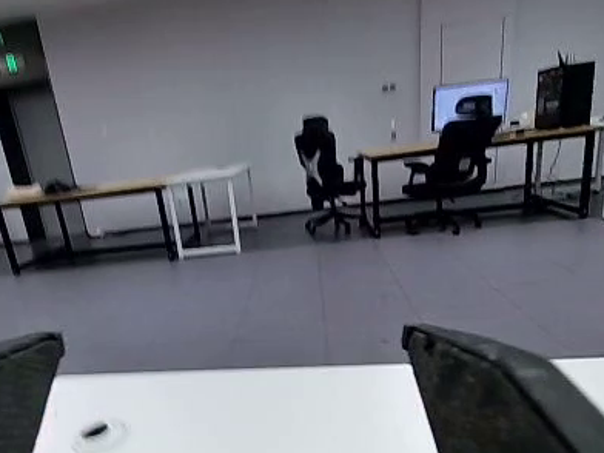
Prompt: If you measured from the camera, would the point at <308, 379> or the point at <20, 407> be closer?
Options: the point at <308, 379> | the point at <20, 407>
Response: the point at <20, 407>

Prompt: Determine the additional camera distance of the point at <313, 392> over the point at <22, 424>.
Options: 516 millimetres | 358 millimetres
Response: 358 millimetres

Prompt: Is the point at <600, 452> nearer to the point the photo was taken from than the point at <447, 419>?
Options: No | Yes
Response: Yes

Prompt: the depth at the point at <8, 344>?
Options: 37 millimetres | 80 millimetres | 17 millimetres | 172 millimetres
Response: 80 millimetres

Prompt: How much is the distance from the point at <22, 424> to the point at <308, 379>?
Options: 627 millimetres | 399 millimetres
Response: 399 millimetres

